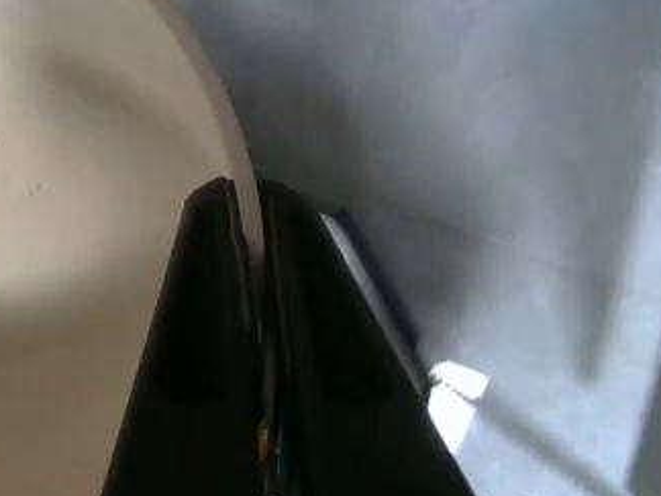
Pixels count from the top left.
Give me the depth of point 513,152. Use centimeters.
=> Its depth is about 71.1 centimeters.
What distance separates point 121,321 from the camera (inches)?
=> Point 121,321 sits about 6.0 inches away.
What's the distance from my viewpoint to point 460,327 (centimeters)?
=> The camera is 74.6 centimeters from point 460,327.
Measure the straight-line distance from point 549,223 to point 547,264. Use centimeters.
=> I get 4.2 centimeters.
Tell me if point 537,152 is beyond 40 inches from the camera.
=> no
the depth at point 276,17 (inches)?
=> Roughly 26.9 inches.
